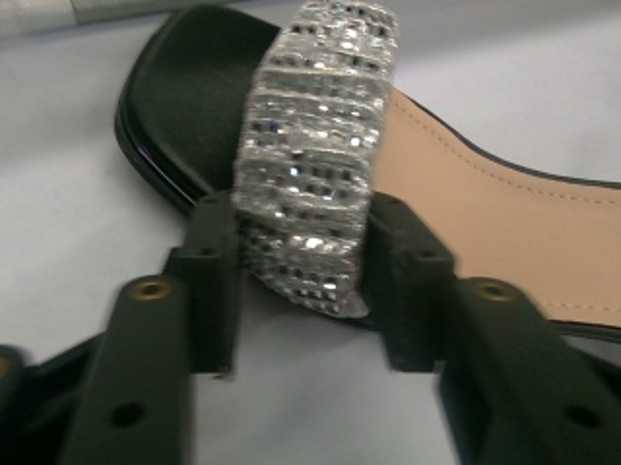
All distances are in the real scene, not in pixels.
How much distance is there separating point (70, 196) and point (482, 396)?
0.381 feet

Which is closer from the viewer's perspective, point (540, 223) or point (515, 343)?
point (515, 343)

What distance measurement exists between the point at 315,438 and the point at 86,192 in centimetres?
9.6

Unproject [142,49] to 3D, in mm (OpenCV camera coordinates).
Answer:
(-62, -68, 150)

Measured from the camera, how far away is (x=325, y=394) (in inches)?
4.55

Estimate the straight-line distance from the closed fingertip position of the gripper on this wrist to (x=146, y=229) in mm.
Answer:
49

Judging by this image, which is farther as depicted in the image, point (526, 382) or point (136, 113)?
point (136, 113)

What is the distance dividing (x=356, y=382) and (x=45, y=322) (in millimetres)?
85

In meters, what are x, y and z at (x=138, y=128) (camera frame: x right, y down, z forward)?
(-0.051, -0.031, 0.120)

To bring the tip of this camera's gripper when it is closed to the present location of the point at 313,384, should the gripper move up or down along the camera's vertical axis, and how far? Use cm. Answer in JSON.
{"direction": "down", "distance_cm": 4.0}

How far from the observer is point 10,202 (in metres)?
0.113

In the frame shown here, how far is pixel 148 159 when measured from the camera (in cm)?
11.9

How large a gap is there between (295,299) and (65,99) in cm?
10.3

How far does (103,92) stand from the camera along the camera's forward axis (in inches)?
5.40

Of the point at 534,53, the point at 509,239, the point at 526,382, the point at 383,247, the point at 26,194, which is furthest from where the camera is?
the point at 534,53

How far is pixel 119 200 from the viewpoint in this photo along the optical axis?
0.123 metres

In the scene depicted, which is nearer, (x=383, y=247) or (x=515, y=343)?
(x=515, y=343)

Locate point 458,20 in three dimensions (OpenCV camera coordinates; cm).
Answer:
(7.2, -10.3, 21.1)

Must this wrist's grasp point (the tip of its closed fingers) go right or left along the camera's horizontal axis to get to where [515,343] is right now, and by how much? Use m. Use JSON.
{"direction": "right", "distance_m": 0.030}

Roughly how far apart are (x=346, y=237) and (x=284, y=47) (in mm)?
47

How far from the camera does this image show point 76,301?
107 millimetres

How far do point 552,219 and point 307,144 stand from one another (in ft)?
0.340

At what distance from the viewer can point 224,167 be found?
0.112 meters

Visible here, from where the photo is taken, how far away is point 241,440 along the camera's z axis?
0.105 metres

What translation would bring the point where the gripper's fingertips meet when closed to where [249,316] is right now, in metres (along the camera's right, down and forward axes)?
(-0.017, 0.022, 0.007)

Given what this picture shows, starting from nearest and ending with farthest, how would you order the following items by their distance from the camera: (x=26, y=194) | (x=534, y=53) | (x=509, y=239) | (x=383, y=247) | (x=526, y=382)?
(x=526, y=382)
(x=383, y=247)
(x=26, y=194)
(x=509, y=239)
(x=534, y=53)

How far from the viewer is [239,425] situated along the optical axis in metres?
0.106
